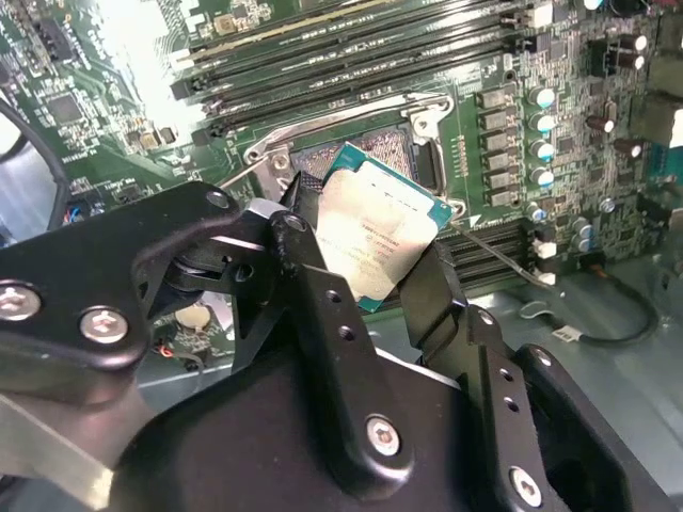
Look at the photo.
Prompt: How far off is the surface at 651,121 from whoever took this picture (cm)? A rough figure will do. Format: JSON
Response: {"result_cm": 20}

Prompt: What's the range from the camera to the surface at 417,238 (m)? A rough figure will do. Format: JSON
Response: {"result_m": 0.15}

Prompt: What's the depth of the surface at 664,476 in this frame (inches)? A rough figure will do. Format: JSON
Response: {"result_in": 6}

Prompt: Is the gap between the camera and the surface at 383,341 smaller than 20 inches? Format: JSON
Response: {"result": true}

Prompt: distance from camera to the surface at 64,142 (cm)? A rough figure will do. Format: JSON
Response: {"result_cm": 20}

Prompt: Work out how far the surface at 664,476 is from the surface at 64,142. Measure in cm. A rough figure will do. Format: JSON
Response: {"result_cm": 29}

